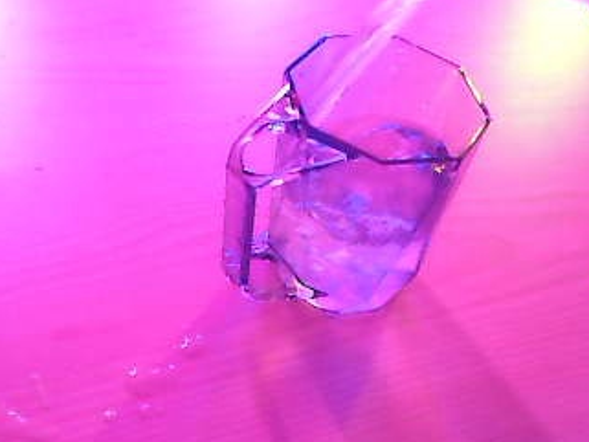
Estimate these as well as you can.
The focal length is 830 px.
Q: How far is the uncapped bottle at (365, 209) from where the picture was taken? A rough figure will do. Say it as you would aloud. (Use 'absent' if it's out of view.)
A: absent
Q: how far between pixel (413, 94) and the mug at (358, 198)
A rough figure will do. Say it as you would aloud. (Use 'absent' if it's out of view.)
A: Six centimetres
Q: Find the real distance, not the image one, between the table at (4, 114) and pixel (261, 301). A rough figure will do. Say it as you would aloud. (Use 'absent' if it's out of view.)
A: Seventeen centimetres
